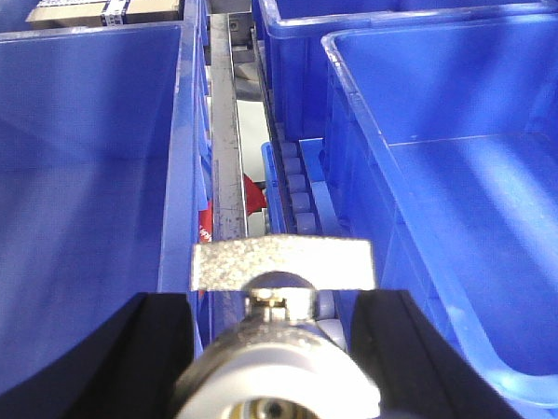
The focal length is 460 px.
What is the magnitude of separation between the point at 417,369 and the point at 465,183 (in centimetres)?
52.8

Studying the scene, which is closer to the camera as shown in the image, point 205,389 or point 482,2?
point 205,389

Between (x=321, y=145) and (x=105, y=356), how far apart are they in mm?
569

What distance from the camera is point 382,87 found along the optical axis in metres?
0.562

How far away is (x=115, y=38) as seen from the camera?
1.567 ft

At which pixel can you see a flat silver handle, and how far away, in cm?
(283,264), 11.7 cm

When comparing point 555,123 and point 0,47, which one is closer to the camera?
point 0,47

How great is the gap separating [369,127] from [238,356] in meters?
0.300

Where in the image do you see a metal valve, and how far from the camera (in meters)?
(279,388), 0.087 meters

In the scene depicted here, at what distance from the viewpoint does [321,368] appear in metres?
0.089

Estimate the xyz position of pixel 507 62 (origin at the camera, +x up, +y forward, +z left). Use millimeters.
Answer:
(177, 563, -274)

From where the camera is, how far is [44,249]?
1.578 ft

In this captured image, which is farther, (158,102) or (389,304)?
(158,102)

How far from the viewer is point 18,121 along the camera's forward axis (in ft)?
1.745

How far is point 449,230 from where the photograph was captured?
51.6 centimetres

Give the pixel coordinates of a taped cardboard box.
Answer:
(108, 5)

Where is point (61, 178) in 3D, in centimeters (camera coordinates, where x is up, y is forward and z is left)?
(3.8, 55.9, 26.7)

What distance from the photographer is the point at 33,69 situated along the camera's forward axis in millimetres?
490

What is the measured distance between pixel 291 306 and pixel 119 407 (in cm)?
4.5

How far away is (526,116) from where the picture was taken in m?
0.619
